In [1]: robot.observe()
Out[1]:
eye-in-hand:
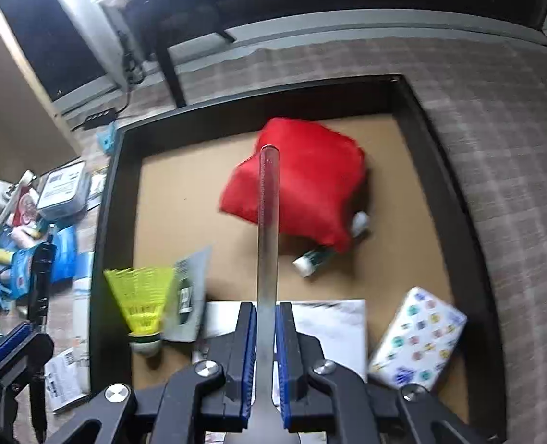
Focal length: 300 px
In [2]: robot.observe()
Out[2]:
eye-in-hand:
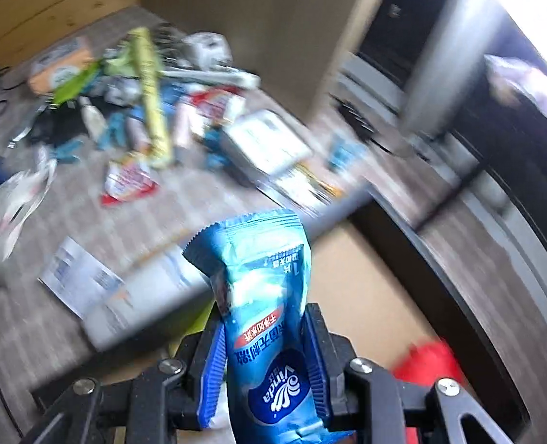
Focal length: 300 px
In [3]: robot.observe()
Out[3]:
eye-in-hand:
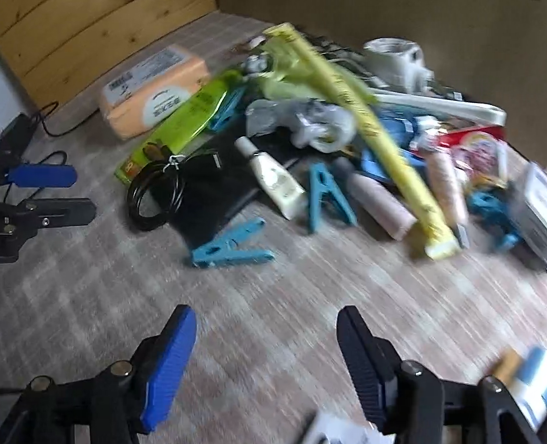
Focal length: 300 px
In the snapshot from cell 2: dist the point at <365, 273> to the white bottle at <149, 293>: 19 cm
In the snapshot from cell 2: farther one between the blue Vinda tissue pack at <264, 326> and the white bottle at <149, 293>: The white bottle
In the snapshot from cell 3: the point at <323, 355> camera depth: 16 cm
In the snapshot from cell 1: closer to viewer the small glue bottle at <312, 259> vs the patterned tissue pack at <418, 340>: The patterned tissue pack
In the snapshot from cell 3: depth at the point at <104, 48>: 36 cm
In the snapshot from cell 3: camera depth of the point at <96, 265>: 22 cm
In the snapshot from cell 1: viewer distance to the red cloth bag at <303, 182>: 22 cm
